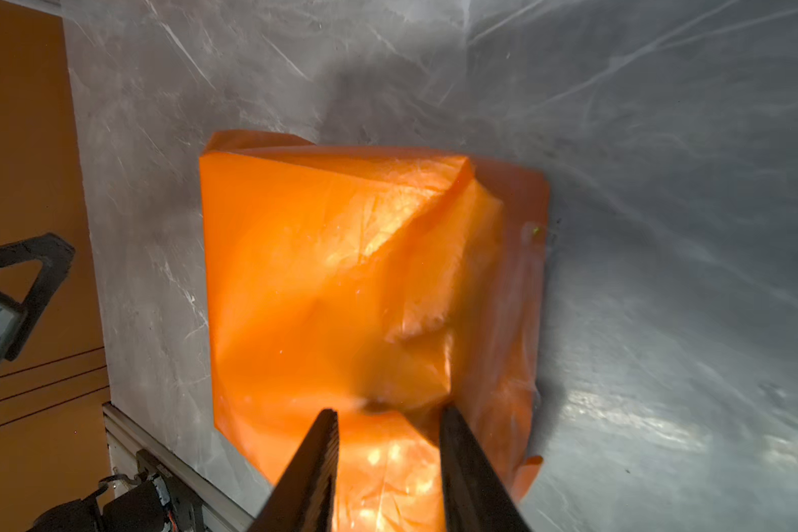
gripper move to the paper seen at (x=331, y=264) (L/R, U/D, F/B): 17 millimetres to the left / 27 millimetres up / 35 millimetres forward
